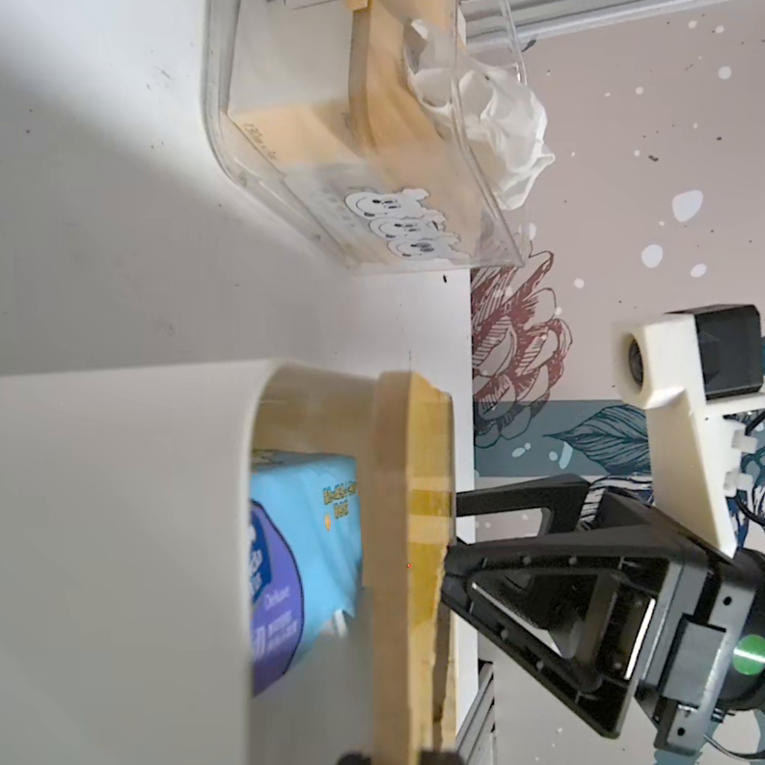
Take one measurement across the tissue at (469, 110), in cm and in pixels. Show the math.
True size ≈ 3.5 cm
Edges: (441, 134), (514, 73)
Size in pixels = √((514 − 441)² + (134 − 73)²) = 95 px
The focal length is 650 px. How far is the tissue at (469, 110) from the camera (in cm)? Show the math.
Depth = focal length × true size / size in pixels = 650 × 3.5 / 95 = 23.9 cm
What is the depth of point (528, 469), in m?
0.794
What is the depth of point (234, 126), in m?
0.278
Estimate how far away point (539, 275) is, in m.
0.782
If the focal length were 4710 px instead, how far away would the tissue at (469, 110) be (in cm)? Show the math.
Depth = focal length × true size / size in pixels = 4710 × 3.5 / 95 = 173.5 cm
